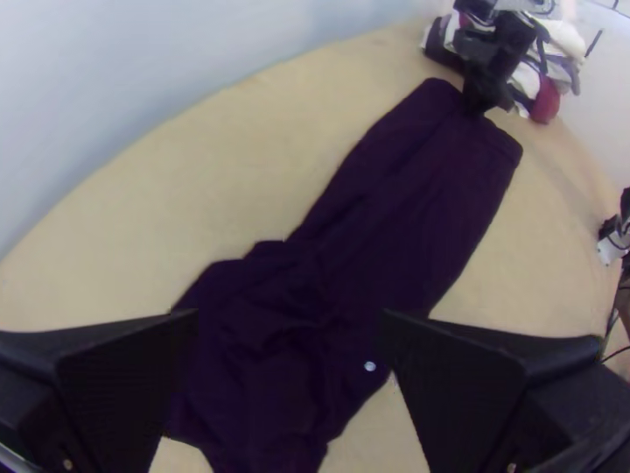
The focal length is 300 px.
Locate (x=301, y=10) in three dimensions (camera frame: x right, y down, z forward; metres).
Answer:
(-0.016, -0.431, 0.457)

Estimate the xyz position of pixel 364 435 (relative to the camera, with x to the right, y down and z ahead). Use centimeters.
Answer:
(5.6, 20.6, 26.3)

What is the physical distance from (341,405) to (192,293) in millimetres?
185

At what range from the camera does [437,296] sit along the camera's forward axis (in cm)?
32.2

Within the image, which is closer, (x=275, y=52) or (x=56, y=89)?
(x=56, y=89)

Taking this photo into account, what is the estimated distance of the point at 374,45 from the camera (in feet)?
1.770

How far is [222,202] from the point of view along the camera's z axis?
1.168ft

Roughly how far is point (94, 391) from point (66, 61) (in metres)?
0.407

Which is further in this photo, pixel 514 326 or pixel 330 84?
pixel 330 84

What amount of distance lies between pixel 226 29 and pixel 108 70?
19.9 cm

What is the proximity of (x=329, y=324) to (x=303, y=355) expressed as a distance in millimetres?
39

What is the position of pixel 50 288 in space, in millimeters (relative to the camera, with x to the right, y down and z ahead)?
(-353, 69, 285)

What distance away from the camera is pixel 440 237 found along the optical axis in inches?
13.62

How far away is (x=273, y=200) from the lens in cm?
36.4

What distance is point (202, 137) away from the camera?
0.397 meters

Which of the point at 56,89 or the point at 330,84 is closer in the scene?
the point at 56,89

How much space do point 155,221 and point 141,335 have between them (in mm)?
319

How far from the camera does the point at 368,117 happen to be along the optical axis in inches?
17.22

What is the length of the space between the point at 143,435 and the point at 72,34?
1.358ft

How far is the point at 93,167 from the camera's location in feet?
1.230

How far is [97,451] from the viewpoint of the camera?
0.039 m

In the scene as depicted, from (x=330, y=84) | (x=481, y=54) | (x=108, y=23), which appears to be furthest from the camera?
(x=330, y=84)

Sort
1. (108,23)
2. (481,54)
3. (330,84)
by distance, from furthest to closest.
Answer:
(330,84)
(481,54)
(108,23)
